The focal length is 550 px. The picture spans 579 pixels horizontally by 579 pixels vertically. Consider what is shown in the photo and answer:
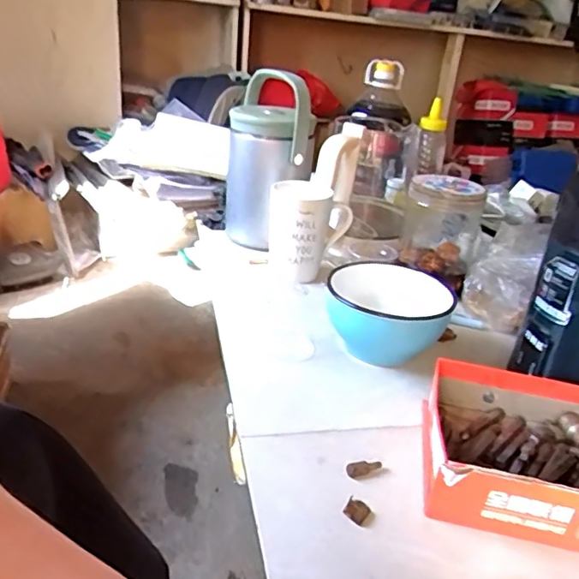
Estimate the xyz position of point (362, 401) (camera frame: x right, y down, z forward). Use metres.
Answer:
(0.071, 0.108, 0.538)

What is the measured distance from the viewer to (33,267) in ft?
5.244

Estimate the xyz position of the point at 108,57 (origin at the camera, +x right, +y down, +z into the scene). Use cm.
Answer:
(-57.5, -73.5, 176.1)

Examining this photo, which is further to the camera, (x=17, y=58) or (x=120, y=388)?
(x=17, y=58)

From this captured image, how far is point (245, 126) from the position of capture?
0.802m

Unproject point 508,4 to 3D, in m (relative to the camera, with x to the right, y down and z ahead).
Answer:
(0.923, -1.201, 2.339)

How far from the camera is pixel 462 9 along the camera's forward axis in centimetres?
229.3

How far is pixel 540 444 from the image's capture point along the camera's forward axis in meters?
0.481

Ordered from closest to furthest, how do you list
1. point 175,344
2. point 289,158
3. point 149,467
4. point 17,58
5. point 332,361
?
point 332,361, point 289,158, point 149,467, point 175,344, point 17,58

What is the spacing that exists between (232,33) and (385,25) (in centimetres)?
55.7

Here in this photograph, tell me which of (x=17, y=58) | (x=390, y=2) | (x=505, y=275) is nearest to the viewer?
(x=505, y=275)

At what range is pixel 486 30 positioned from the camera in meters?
2.246

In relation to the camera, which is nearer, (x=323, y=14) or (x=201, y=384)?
(x=201, y=384)

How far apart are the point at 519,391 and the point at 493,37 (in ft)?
7.154

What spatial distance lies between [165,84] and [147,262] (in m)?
0.672

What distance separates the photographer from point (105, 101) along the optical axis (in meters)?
1.776

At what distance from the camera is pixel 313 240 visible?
0.737 meters

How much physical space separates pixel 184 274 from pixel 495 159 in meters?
1.611

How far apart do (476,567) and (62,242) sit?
4.978 ft

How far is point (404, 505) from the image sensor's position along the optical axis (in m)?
0.427

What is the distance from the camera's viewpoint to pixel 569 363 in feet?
1.762

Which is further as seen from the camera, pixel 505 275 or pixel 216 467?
pixel 216 467

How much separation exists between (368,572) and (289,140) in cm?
58.7
